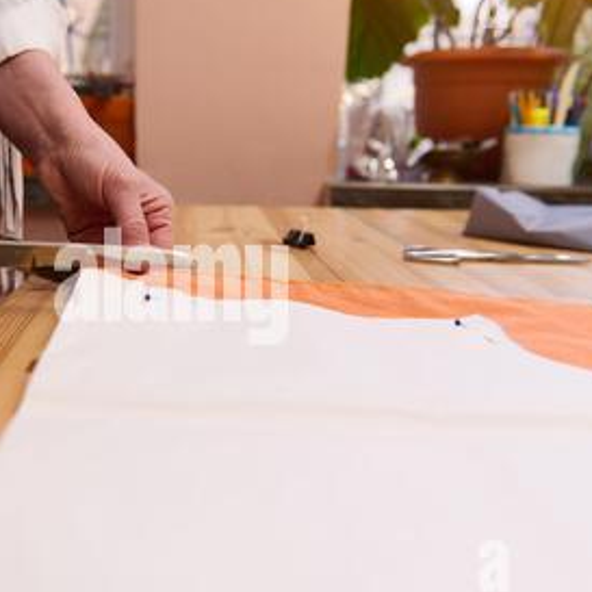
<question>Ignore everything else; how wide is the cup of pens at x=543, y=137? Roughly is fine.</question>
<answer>9cm</answer>
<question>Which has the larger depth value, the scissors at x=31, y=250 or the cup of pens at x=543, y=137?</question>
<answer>the cup of pens</answer>
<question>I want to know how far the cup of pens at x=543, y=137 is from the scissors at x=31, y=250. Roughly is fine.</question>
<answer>81cm</answer>
